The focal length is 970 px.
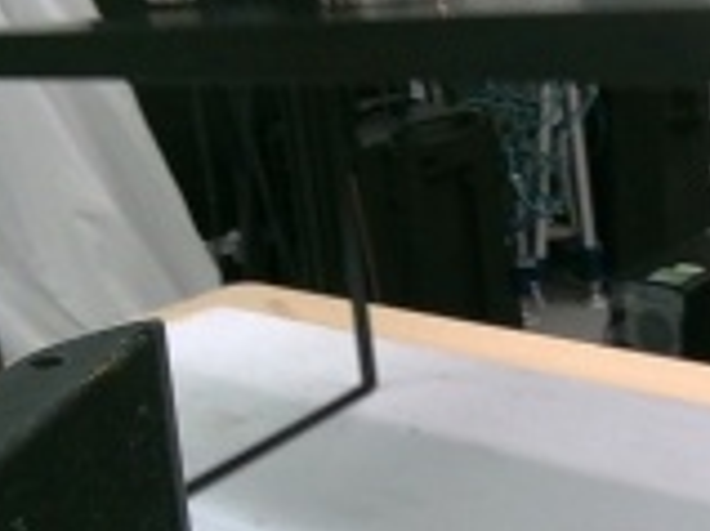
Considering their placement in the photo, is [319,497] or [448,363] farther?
[448,363]

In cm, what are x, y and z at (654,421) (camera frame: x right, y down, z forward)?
(15.2, 8.0, 47.3)

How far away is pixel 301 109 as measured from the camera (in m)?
1.52

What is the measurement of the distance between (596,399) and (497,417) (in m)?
0.06

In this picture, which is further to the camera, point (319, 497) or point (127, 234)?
point (127, 234)

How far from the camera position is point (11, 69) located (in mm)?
335

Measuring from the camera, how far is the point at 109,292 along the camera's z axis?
2.04 metres

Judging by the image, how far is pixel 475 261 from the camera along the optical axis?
2291 millimetres

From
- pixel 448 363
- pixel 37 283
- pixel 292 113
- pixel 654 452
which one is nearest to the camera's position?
pixel 654 452

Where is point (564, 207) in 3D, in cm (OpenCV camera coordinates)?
(56.3, -15.6, 254.8)

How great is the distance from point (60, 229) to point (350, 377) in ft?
4.95

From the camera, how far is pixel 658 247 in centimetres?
249.1

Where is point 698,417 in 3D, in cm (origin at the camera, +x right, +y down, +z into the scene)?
(17.5, 7.8, 47.2)

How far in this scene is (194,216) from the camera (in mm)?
2213

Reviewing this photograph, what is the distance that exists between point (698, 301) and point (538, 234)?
86.0 cm

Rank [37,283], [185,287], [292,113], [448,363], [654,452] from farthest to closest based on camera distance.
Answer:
[185,287] → [37,283] → [292,113] → [448,363] → [654,452]

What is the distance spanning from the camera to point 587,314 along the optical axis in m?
2.53

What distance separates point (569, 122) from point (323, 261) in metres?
1.06

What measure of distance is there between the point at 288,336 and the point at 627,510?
12.34 inches

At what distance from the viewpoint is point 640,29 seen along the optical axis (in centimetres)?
18.0

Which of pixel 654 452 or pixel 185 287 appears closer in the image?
pixel 654 452

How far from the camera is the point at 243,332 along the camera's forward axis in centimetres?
68.2

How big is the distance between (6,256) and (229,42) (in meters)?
1.78
